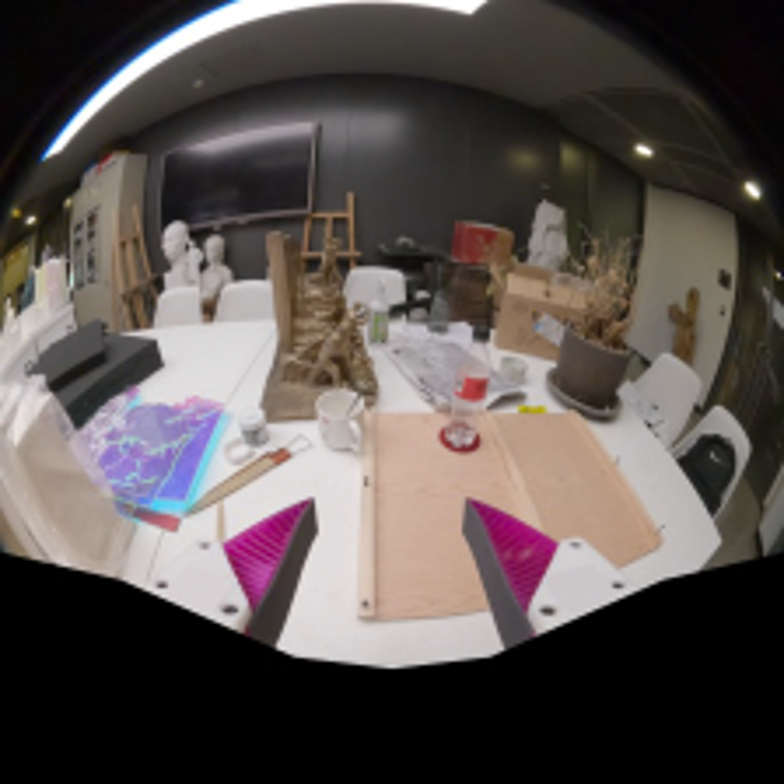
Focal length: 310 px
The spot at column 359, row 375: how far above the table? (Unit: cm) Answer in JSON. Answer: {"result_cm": 6.7}
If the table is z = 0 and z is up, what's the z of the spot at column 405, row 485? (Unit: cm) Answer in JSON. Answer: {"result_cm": 0.0}
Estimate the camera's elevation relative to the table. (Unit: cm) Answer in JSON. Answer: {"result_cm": 41.1}
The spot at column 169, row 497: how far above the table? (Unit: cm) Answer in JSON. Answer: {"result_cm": 3.9}
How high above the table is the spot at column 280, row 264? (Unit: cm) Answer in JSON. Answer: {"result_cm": 31.0}
